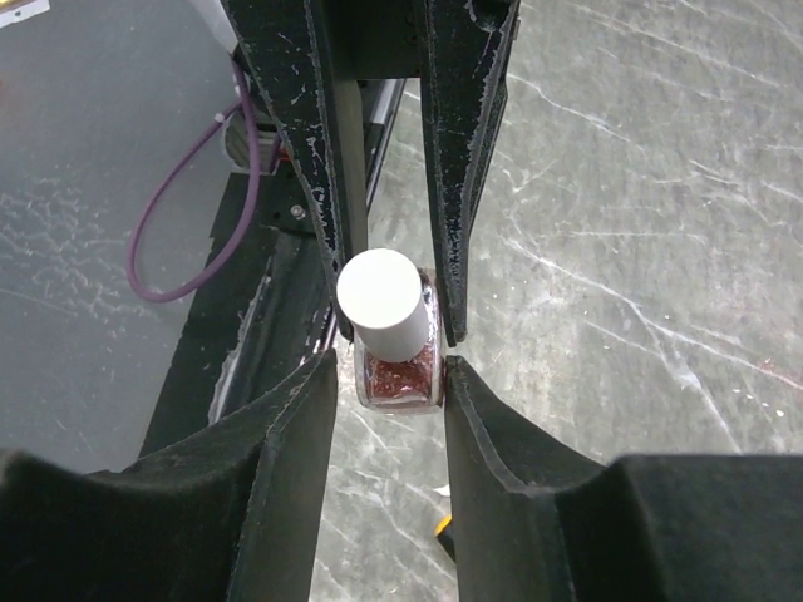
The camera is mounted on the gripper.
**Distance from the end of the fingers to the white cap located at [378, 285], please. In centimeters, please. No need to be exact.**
5 centimeters.

